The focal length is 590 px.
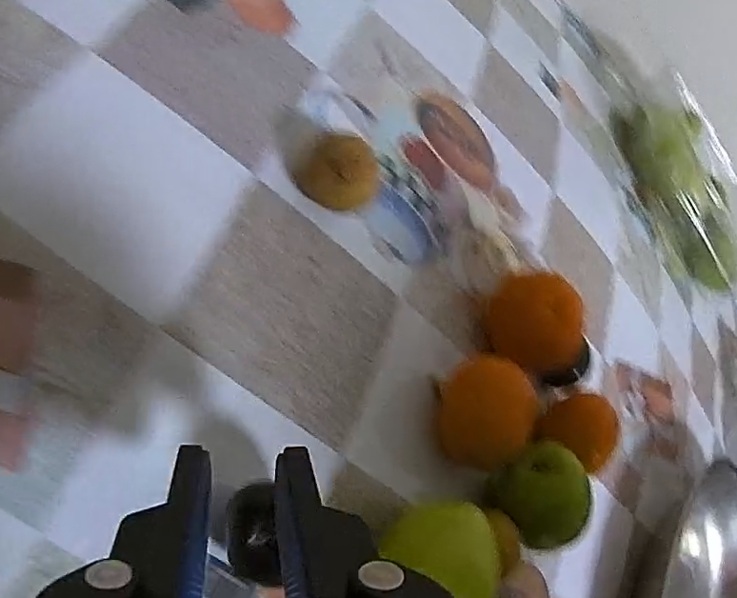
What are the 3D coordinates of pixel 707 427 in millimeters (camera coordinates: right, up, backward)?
(270, -94, -395)

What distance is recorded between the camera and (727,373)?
0.46 meters

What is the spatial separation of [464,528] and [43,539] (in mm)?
111

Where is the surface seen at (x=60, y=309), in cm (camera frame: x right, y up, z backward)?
(-7.5, -0.3, -12.9)

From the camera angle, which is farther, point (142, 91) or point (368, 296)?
point (368, 296)

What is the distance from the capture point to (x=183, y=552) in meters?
0.08

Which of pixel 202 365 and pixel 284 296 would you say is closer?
pixel 202 365

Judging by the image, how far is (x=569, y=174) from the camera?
1.051 feet

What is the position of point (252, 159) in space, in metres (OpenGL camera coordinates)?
(-0.036, 0.045, -0.181)

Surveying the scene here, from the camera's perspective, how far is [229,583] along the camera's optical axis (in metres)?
0.14

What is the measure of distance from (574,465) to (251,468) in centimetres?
11.4

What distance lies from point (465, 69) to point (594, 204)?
116 mm

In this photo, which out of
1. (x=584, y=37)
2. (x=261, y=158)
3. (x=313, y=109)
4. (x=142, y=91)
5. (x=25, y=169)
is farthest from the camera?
(x=584, y=37)

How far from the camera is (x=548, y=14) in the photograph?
1.321 ft

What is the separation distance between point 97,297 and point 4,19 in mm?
93

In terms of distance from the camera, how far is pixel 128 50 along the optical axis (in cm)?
16.1

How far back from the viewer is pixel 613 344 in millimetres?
304

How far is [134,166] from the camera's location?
15.3 centimetres

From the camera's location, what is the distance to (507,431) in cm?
18.4

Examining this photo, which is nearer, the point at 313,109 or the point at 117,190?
the point at 117,190

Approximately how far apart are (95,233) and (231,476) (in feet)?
0.24

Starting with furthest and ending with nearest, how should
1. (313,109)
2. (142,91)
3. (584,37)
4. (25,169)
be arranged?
(584,37), (313,109), (142,91), (25,169)

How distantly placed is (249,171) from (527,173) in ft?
0.54
